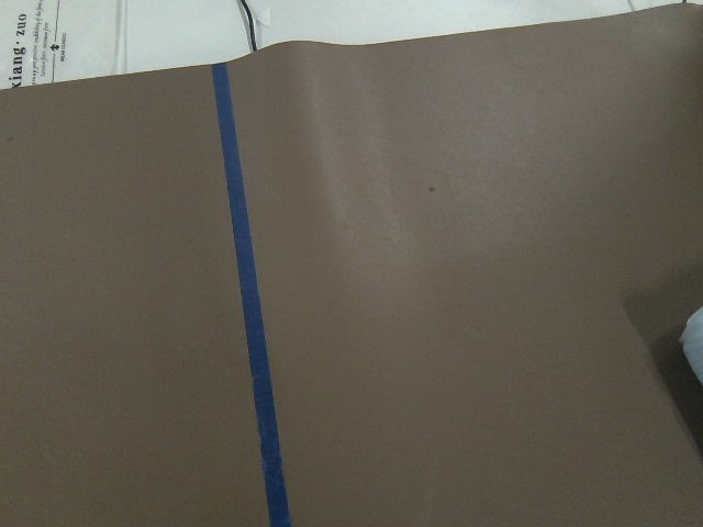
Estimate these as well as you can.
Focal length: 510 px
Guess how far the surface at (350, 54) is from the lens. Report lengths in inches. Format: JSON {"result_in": 13.9}
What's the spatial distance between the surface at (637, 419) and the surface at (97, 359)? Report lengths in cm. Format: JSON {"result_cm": 29.8}
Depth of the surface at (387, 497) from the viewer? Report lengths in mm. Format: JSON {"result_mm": 263}
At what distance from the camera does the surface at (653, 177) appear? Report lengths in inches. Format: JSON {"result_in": 13.1}
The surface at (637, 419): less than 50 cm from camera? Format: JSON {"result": true}
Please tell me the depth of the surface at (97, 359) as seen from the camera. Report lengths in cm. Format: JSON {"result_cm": 27.9}
